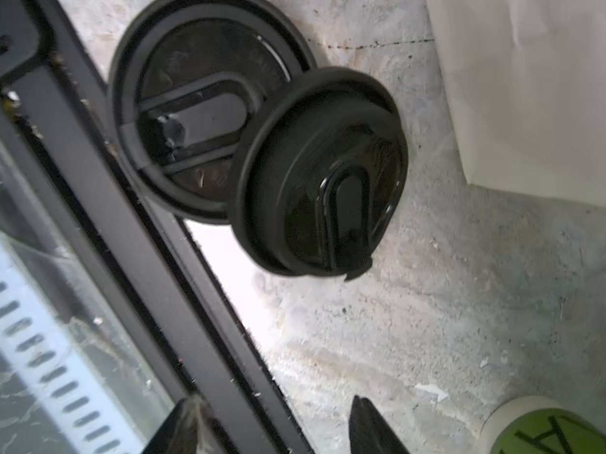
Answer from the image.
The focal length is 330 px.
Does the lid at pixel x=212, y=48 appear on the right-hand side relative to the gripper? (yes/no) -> no
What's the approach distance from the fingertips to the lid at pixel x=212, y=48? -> approximately 0.082 metres
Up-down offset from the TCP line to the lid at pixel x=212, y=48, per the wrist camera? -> 0.090 metres up
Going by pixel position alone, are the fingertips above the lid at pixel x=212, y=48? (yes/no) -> no
